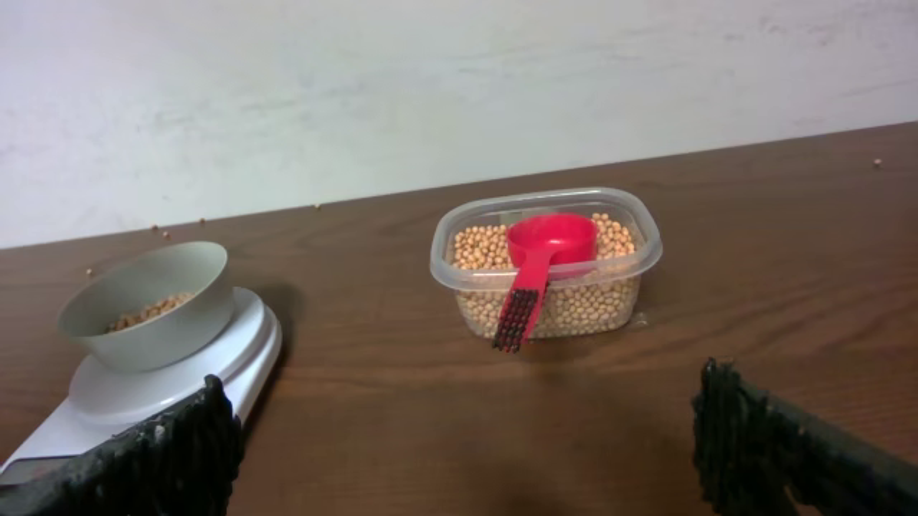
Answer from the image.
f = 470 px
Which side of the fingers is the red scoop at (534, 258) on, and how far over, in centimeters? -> 5.0 centimeters right
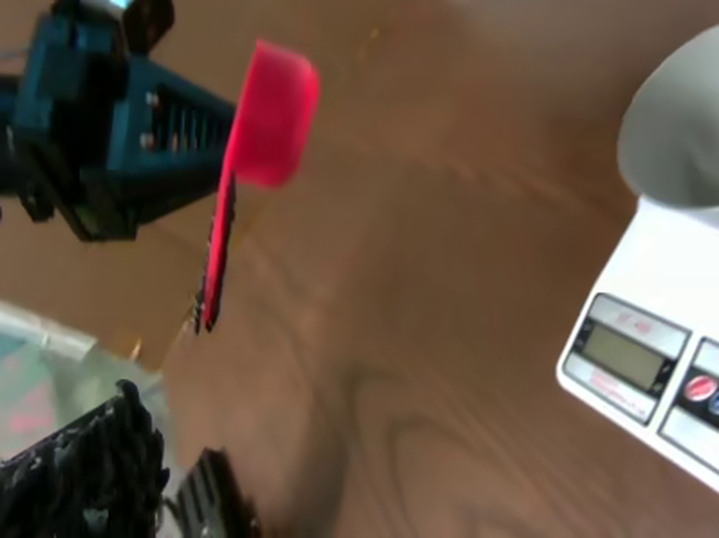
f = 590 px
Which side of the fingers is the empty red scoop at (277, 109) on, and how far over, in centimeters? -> 5.8 centimeters left
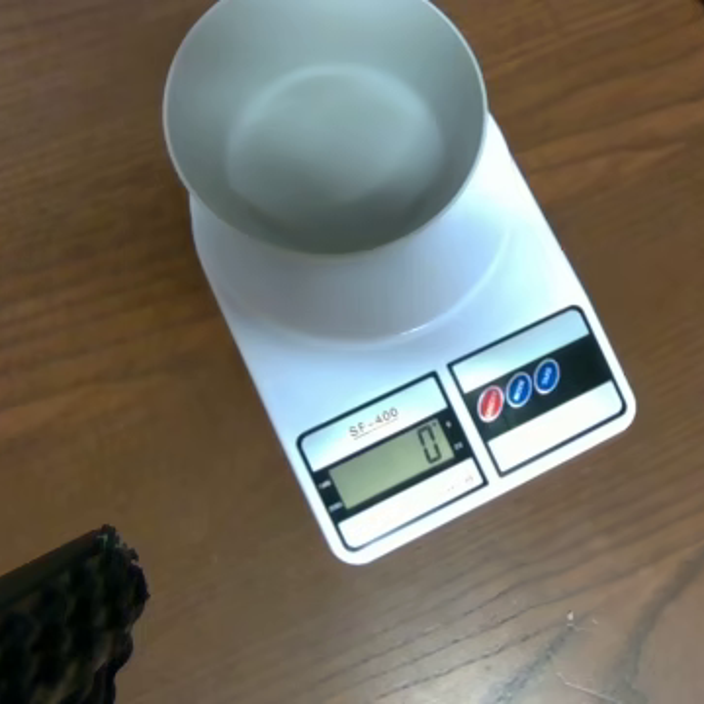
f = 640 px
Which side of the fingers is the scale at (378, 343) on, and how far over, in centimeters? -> 2.6 centimeters left
